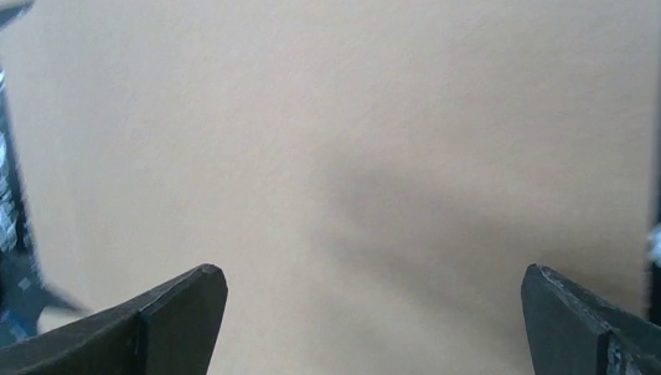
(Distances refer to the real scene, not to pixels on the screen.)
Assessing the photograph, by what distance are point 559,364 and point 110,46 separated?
24.3 cm

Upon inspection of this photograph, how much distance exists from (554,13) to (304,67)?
0.088 meters

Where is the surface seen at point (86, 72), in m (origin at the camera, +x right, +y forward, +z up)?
(-0.121, 0.289, 0.057)

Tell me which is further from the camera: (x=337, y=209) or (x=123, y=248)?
(x=123, y=248)

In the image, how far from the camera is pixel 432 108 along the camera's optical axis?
0.524 ft

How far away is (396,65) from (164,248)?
0.163 m

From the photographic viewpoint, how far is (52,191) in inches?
13.58

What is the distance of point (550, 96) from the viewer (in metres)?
0.135

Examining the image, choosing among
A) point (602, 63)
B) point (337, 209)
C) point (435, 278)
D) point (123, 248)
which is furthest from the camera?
point (123, 248)

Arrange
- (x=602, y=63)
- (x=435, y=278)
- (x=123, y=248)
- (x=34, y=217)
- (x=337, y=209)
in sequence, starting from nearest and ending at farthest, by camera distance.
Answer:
(x=602, y=63) → (x=435, y=278) → (x=337, y=209) → (x=123, y=248) → (x=34, y=217)

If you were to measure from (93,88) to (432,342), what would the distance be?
0.702 ft

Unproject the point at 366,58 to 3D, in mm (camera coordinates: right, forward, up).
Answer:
(12, 172, 40)

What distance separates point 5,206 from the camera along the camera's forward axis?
0.401 meters

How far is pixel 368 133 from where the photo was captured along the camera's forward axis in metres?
0.177

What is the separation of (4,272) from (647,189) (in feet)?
1.485

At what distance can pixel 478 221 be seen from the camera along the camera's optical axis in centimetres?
15.6

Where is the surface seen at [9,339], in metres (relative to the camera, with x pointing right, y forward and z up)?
(-0.258, 0.462, -0.124)

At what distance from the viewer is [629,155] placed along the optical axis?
125 mm

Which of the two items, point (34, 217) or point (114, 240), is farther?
point (34, 217)

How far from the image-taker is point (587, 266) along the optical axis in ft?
0.447

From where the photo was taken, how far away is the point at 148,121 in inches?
10.29

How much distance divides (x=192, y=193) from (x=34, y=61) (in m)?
0.147
